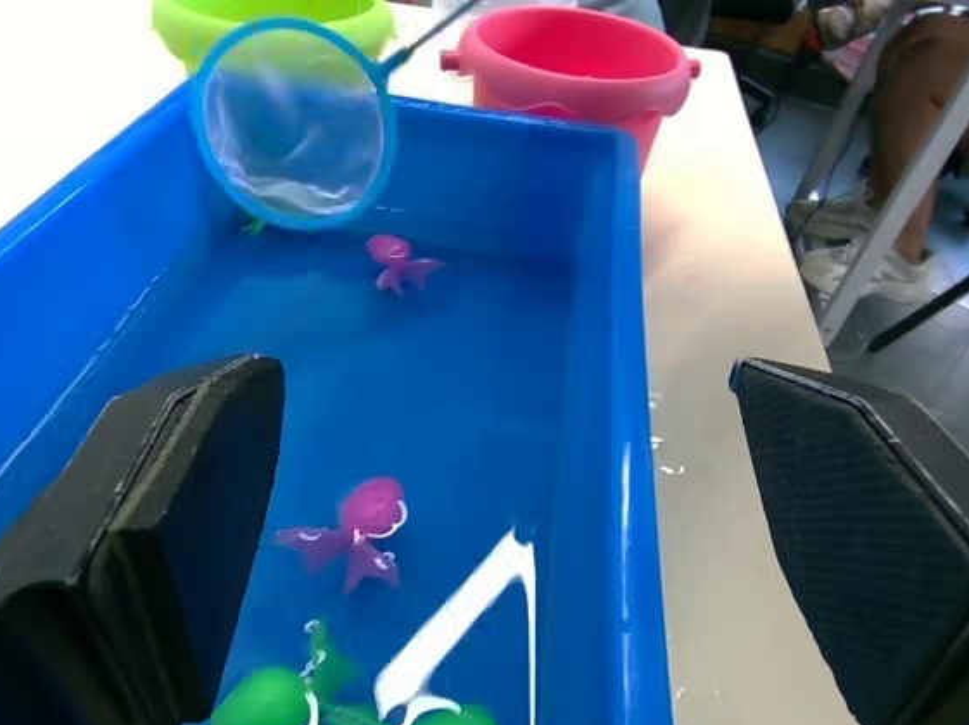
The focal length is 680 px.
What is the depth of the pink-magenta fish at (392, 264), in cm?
30.9
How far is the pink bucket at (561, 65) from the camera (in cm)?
31.3
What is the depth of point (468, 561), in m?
0.195
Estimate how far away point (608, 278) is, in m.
0.205
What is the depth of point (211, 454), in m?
0.068
